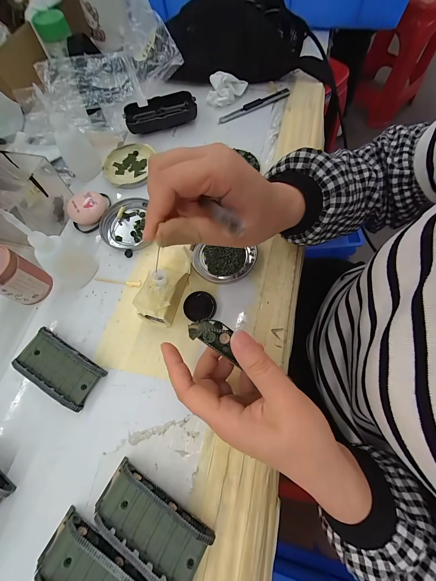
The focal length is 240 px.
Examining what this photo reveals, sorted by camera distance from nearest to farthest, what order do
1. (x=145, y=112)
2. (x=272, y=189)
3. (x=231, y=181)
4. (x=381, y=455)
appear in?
(x=231, y=181) < (x=272, y=189) < (x=381, y=455) < (x=145, y=112)

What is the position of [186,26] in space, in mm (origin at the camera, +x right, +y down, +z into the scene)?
(-53, -450, 417)

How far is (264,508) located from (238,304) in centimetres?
18.4

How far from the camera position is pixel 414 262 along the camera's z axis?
0.651 ft

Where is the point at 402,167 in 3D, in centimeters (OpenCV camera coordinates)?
(19.7, -13.0, 26.1)

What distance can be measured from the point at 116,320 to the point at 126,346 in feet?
0.11

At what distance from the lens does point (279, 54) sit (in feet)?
1.40

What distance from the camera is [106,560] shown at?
189mm

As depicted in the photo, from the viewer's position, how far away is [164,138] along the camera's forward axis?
0.40 meters

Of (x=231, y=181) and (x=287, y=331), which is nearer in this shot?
(x=231, y=181)

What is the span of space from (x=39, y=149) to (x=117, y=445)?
43.1 centimetres

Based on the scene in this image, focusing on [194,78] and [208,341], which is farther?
[194,78]

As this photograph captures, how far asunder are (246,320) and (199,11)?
49.3 cm

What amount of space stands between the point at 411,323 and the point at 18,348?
1.255 feet

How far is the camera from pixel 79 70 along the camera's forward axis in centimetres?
39.9

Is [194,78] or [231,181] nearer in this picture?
[231,181]

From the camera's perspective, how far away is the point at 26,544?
213 millimetres

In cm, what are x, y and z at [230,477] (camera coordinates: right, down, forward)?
(1.1, 16.5, 21.5)

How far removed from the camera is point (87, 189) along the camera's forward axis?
36.2 centimetres

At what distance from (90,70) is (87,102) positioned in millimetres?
59

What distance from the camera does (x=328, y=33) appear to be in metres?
0.49

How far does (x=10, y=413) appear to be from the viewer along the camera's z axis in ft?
0.81

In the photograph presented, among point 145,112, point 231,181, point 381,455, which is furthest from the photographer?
point 145,112
